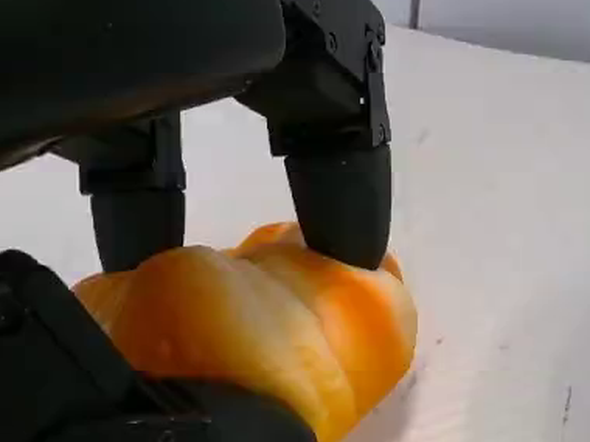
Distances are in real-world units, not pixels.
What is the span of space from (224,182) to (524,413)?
0.165 metres

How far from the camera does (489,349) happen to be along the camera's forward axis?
0.659ft

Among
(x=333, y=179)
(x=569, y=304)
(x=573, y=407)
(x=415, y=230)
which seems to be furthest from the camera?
(x=415, y=230)

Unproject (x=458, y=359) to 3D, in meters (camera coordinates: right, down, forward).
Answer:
(0.053, 0.045, 0.198)

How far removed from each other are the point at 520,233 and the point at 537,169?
0.169 feet

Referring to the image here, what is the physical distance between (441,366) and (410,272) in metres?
0.046

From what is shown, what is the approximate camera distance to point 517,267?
23.3 cm

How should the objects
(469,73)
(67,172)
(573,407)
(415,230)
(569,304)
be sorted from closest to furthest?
(573,407) → (569,304) → (415,230) → (67,172) → (469,73)

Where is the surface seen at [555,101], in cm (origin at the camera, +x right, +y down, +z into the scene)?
(14.3, -6.6, 33.6)

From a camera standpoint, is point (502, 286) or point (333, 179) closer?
point (333, 179)

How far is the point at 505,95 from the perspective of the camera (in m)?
0.344

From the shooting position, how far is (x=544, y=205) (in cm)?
26.3

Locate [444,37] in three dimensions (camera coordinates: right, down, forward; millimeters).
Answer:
(101, -124, 413)

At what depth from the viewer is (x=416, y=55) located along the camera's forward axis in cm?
39.4

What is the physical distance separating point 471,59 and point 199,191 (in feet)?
0.668

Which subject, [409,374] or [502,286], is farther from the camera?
[502,286]

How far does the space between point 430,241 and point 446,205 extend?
2.6 centimetres

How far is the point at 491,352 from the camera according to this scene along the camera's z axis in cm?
20.0

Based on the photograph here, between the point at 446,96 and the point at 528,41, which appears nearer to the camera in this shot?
the point at 446,96

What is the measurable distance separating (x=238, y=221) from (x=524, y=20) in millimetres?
270

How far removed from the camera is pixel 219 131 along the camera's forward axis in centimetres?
32.6

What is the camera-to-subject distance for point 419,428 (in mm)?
178

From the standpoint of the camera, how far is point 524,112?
12.89 inches
